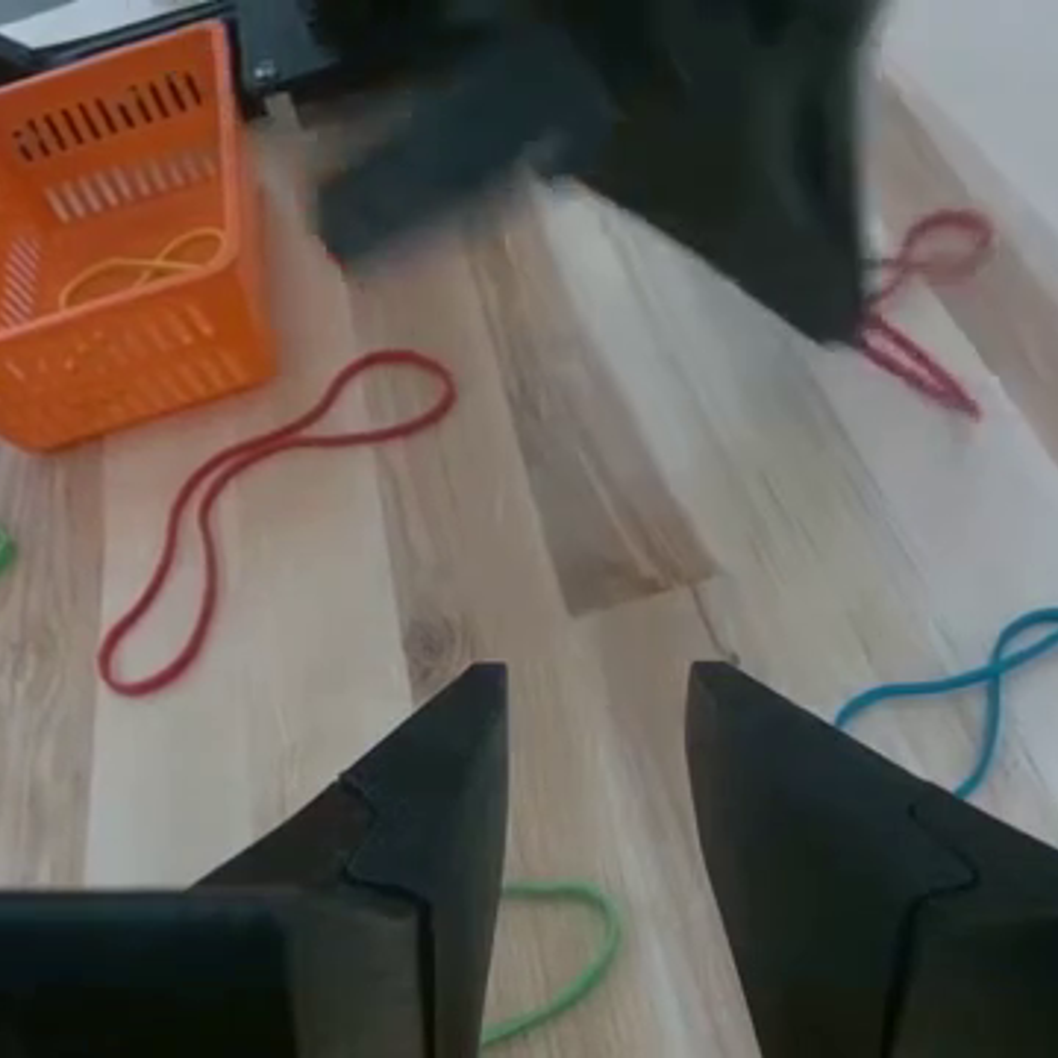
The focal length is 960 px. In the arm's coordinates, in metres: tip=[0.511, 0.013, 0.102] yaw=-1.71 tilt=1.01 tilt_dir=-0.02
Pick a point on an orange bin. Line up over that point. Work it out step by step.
Orange bin: at (66, 339)
Where the gripper would land: (659, 943)
Gap right in the image ≈ -0.153 m
Gap up in the image ≈ 0.158 m
Image right, in the arm's axes = (cos(yaw), sin(yaw)) = (cos(-1.71), sin(-1.71)) = (-0.139, -0.990)
Image up, in the arm's axes = (-sin(yaw), cos(yaw)) = (0.990, -0.139)
Move = gap right * image right + gap up * image up = -0.153 * (-0.139, -0.990) + 0.158 * (0.990, -0.139) = (0.178, 0.130) m
Target = tip + move = (0.511, 0.013) + (0.178, 0.130) = (0.689, 0.143) m
Length of the move = sqrt(0.178^2 + 0.130^2) = 0.220 m
Lined up before the move (within 0.02 m)? 0.220 >= 0.02, so no
